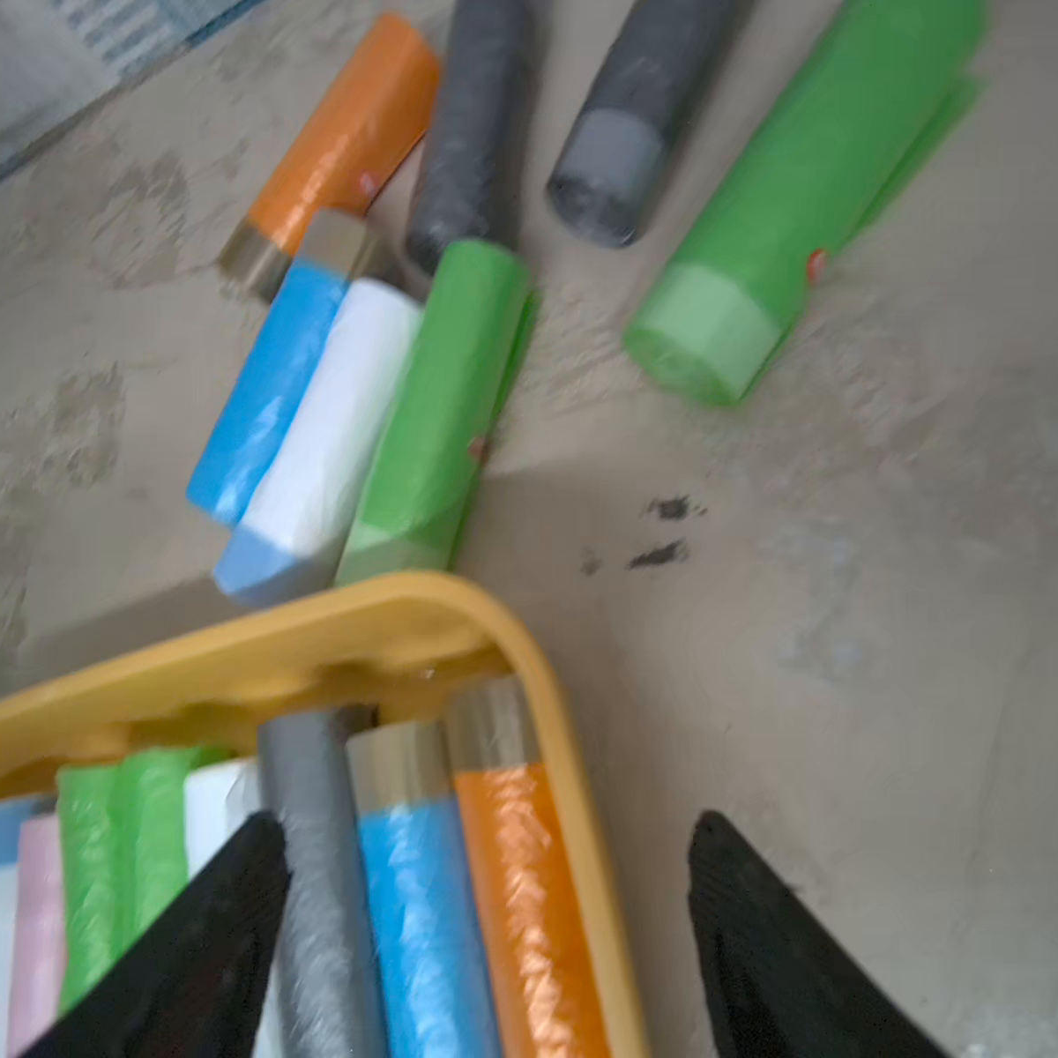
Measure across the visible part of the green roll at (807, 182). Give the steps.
True span ≈ 5.0 cm
Edges: (749, 143), (866, 222)
Span in the image = sqrt((866 - 749)^2 + (222 - 143)^2) = 141 px
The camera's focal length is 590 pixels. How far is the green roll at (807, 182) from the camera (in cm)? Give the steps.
Distance from the camera = focal length * true span / span in the image = 590 * 5.0 / 141 = 20.9 cm
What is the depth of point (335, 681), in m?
0.28
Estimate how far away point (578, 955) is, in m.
0.18
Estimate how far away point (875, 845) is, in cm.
19.3
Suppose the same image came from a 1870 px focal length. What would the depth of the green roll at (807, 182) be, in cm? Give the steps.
Distance from the camera = focal length * true span / span in the image = 1870 * 5.0 / 141 = 66.3 cm
